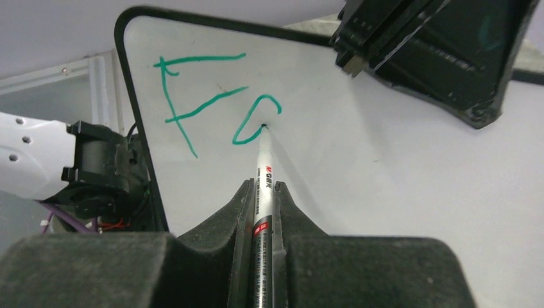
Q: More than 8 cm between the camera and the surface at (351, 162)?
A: Yep
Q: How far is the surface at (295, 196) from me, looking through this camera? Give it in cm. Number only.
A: 22.0
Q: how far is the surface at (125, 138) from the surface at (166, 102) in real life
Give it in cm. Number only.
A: 15.8
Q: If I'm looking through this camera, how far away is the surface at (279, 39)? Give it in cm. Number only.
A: 15.2
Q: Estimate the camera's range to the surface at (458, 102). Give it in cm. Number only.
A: 14.2
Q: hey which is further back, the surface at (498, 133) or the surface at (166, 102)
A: surface at (166, 102)
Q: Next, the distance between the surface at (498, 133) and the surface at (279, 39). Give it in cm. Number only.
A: 13.4
